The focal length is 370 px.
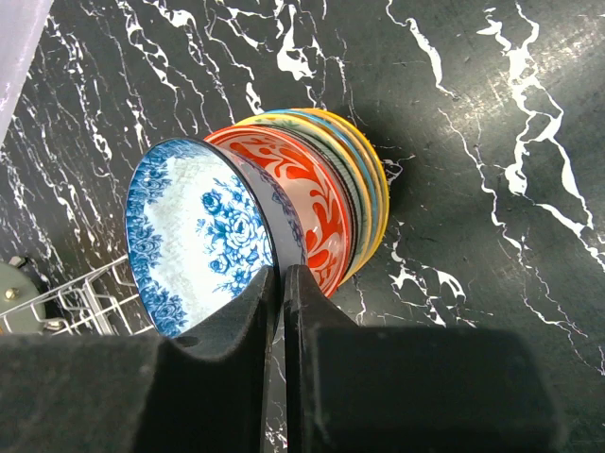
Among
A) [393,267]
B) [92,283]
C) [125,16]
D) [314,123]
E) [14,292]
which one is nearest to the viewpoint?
[314,123]

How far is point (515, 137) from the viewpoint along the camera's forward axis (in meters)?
0.234

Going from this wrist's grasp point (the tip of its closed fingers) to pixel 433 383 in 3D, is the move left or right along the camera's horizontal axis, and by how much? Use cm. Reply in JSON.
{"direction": "right", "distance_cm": 1.9}

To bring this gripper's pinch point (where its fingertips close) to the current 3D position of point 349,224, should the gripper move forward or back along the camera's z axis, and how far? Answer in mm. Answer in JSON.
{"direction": "forward", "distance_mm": 44}

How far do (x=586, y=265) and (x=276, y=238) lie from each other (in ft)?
0.690

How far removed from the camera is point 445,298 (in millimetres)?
288

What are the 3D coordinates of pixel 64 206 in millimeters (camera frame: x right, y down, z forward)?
(-384, -38, 593)

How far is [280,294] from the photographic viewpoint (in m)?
0.141

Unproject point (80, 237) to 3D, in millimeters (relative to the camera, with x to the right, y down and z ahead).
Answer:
(-355, 12, 589)

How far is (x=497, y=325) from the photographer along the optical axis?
0.889 ft

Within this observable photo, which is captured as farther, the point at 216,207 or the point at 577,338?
the point at 577,338

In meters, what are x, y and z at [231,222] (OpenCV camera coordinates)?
(-0.040, -0.004, 0.207)

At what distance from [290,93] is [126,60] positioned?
23.1cm

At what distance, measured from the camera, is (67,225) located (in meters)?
0.605

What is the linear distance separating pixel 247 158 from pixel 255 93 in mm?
200

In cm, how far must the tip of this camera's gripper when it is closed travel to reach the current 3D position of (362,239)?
7.5

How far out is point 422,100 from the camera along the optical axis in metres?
0.259

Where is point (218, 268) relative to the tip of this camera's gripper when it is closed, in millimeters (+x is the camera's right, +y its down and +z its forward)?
(-41, 6, 67)

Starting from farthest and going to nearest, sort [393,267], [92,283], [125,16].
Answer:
[92,283], [125,16], [393,267]

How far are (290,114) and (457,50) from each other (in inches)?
4.72

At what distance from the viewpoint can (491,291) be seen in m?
0.268

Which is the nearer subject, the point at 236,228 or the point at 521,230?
the point at 236,228

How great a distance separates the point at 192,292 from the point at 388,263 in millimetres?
162

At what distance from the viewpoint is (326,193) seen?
0.608 ft

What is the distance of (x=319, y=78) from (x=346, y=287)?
179mm

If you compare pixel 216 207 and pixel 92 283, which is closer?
pixel 216 207

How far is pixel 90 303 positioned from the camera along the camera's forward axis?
1.976 ft
